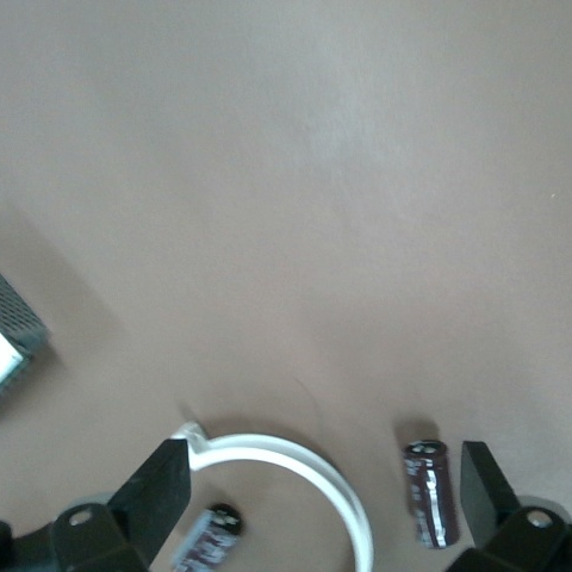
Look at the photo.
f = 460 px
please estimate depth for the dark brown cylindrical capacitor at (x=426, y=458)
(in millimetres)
The depth of the dark brown cylindrical capacitor at (x=426, y=458) is 295 millimetres.
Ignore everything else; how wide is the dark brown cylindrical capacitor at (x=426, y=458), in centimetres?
The true width of the dark brown cylindrical capacitor at (x=426, y=458) is 2.6 centimetres.
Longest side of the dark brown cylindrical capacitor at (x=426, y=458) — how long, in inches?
The real-world length of the dark brown cylindrical capacitor at (x=426, y=458) comes to approximately 2.6 inches.
